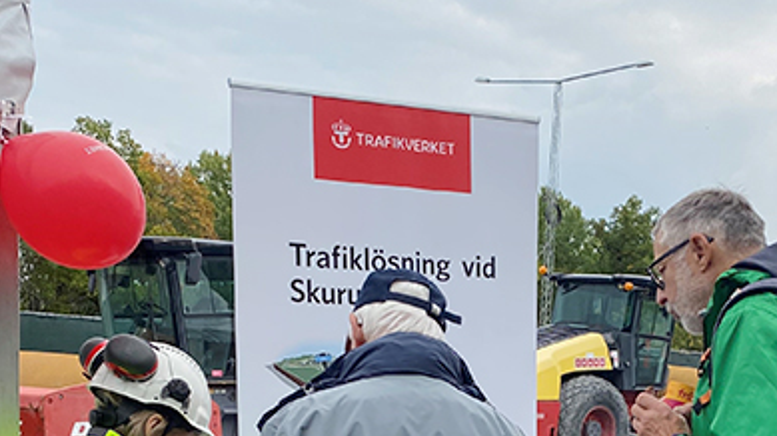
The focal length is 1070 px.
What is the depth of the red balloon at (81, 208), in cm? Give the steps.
Opposite edges: (0, 199), (145, 199)
Physical span ≈ 30.2 cm
Span in pixels = 145 - 0 = 145 px
Distance = focal length · physical span / span in pixels = 1070 · 30.2 / 145 = 222.9 cm
